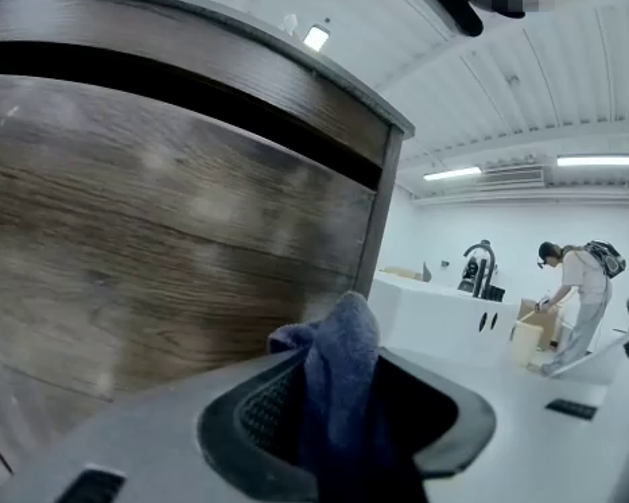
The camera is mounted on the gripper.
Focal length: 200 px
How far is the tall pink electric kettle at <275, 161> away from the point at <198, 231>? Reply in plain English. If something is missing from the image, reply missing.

missing

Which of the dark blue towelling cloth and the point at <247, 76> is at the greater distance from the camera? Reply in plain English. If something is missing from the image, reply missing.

My answer is the point at <247, 76>.

